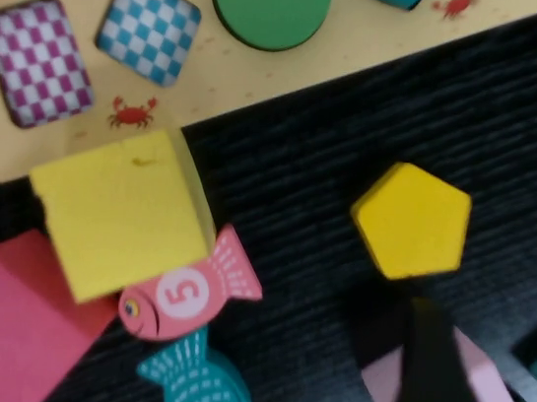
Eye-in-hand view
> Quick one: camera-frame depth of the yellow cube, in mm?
149 millimeters.
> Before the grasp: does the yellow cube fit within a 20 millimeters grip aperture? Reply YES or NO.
NO.
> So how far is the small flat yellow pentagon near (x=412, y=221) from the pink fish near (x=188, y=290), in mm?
69 millimeters.
